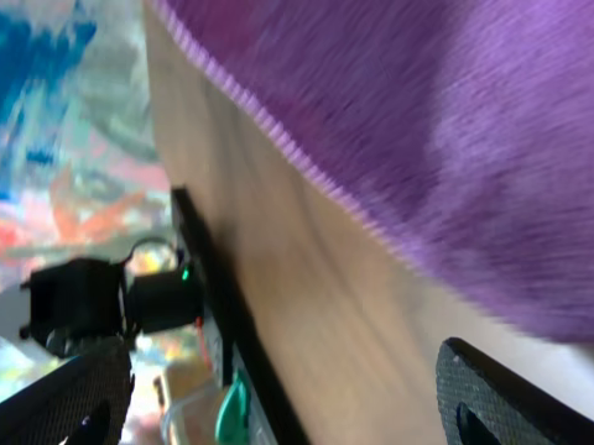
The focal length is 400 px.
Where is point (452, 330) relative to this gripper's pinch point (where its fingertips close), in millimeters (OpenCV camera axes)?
(54, 0, 35)

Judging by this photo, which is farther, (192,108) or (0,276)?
(0,276)

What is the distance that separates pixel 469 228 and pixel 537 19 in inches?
2.08

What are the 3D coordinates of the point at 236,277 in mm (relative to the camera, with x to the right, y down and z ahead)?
(-55, 50, 366)

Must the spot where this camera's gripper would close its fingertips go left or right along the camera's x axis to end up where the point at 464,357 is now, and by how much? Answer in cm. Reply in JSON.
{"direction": "right", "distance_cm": 3.9}

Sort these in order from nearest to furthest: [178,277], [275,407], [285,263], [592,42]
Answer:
[592,42], [285,263], [275,407], [178,277]

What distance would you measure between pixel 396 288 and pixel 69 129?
3.671 feet

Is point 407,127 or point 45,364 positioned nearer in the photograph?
point 407,127

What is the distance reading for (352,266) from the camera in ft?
0.59

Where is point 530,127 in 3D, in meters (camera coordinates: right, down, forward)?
(0.055, -0.022, 0.097)

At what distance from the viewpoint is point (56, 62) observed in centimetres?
94.1

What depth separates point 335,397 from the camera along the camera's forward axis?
21.3 centimetres

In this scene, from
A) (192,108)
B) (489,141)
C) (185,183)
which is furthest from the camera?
(185,183)

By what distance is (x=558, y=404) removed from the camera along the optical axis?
65 millimetres

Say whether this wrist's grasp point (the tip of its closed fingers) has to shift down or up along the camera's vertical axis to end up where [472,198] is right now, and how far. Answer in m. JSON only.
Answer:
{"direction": "up", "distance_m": 0.041}

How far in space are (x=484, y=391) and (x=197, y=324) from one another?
358 millimetres

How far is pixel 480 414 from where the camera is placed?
0.253 feet

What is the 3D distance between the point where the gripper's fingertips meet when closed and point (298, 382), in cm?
18.0

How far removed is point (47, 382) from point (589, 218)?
0.11 meters

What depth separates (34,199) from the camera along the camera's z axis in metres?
1.08

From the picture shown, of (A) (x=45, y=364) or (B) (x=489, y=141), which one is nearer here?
(B) (x=489, y=141)

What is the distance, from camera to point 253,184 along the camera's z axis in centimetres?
29.0

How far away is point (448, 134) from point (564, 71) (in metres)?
0.03

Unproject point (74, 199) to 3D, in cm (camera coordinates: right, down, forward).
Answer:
(-64.5, -6.6, 113.3)

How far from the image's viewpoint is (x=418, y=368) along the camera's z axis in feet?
0.48

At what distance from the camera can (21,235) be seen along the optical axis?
112.1 centimetres

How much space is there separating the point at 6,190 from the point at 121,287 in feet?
2.99
